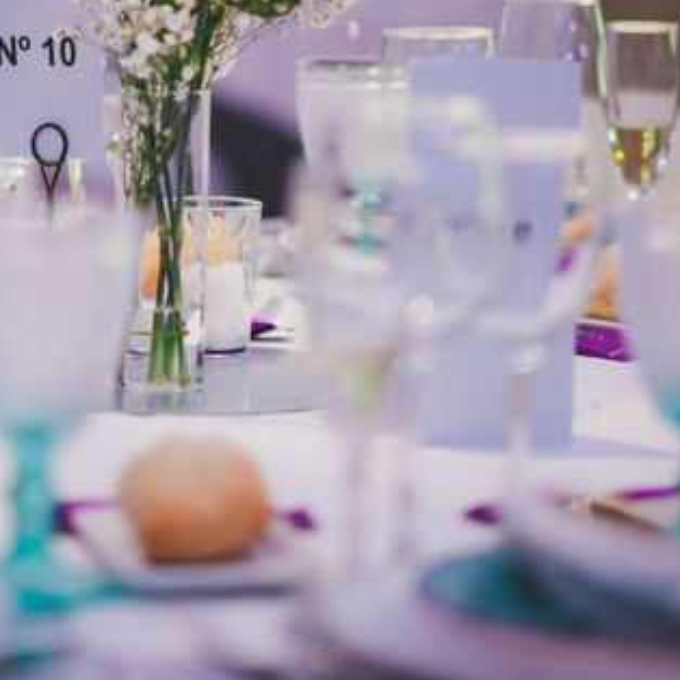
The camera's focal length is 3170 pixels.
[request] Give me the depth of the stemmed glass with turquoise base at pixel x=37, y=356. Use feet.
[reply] approx. 4.7 feet
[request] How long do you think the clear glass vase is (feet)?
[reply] approx. 0.6 feet
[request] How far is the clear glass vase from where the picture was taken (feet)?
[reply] approx. 6.4 feet
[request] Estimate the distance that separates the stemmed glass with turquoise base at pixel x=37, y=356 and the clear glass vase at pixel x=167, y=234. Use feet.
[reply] approx. 1.7 feet
